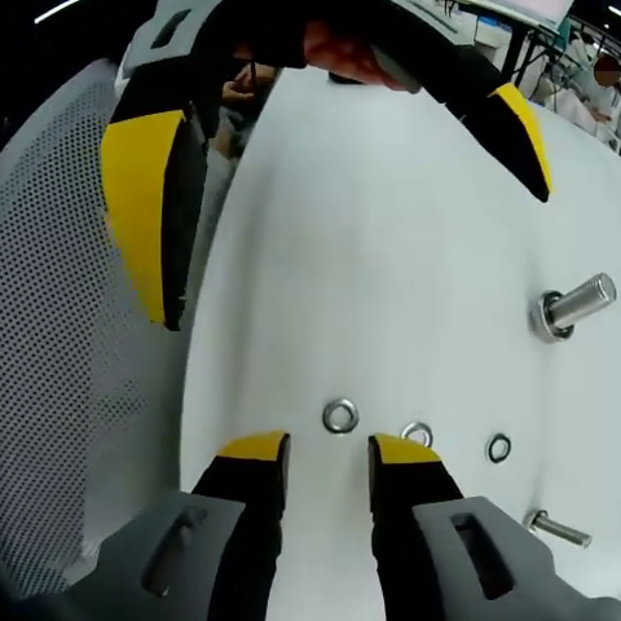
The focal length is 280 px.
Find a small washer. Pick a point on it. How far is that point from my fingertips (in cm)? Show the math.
Where the fingertips would meet: pixel (325, 443), depth: about 12.5 cm
Small washer: pixel (340, 404), depth: about 14.1 cm
Forward = object depth - fingertip depth = 14.1 - 12.5 = 1.6 cm
Right of the fingertips: about 0.8 cm
Down from the fingertips: about -1.6 cm
Straight-line distance = sqrt(forward^2 + right^2 + down^2) = sqrt(1.6^2 + 0.8^2 + (-1.6)^2) = 2.4 cm
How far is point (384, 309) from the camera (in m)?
0.155
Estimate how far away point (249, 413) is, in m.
0.142
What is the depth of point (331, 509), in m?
0.123
